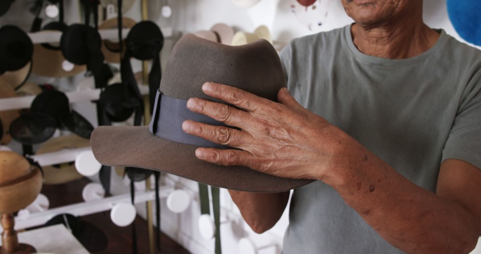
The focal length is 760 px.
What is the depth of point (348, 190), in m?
0.943
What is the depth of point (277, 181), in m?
0.979
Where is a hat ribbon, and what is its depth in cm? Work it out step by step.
Position in the image: (174, 120)
Opposite edges: (154, 109), (227, 146)
Span in the image = sqrt((227 - 154)**2 + (146 - 109)**2) = 82 px
Actual span ~ 10.9 cm
Depth = focal length * actual span / span in the image = 760 * 10.9 / 82 = 101.0 cm
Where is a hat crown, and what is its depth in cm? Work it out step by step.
Position in the image: (222, 67)
Opposite edges: (166, 67), (282, 68)
Span in the image = sqrt((282 - 166)**2 + (68 - 67)**2) = 116 px
Actual span ~ 15.3 cm
Depth = focal length * actual span / span in the image = 760 * 15.3 / 116 = 100.2 cm
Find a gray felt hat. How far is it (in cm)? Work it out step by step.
Position in the image: (175, 111)
Opposite edges: (109, 165), (277, 55)
Span in the image = sqrt((277 - 109)**2 + (165 - 55)**2) = 201 px
Actual span ~ 26.2 cm
Depth = focal length * actual span / span in the image = 760 * 26.2 / 201 = 99.1 cm
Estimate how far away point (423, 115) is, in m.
1.118
